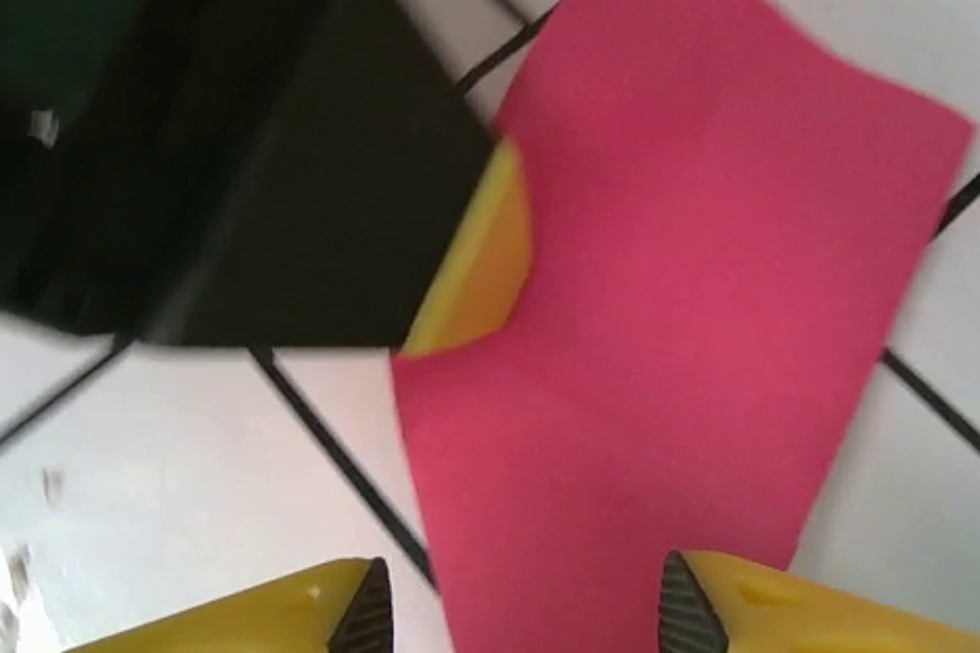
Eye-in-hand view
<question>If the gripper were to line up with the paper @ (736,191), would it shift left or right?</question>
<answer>right</answer>
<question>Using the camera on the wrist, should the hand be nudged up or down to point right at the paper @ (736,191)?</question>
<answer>up</answer>
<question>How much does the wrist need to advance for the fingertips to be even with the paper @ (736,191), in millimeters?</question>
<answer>109</answer>
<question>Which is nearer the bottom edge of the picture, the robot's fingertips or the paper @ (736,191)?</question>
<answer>the robot's fingertips</answer>
